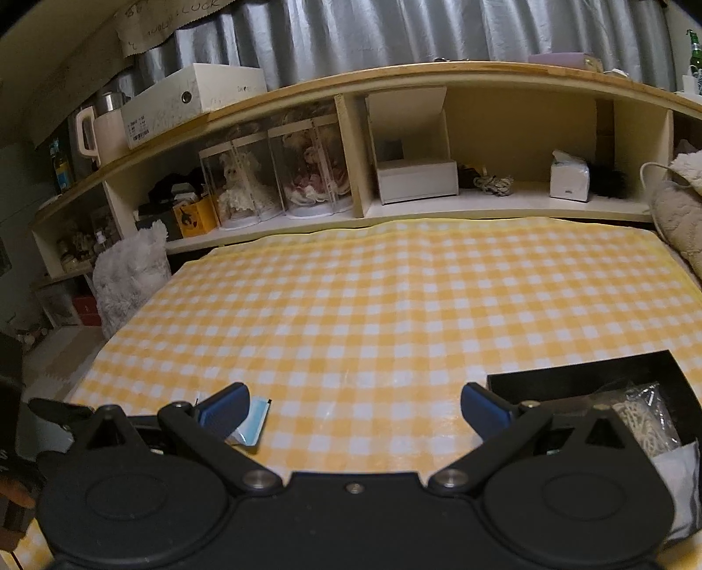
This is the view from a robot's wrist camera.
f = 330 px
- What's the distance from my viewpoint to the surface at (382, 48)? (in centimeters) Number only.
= 68.1
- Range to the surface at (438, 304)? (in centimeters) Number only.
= 42.4
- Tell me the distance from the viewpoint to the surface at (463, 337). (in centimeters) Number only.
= 37.0
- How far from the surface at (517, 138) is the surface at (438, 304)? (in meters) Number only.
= 0.579
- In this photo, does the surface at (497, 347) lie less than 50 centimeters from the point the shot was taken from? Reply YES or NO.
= YES
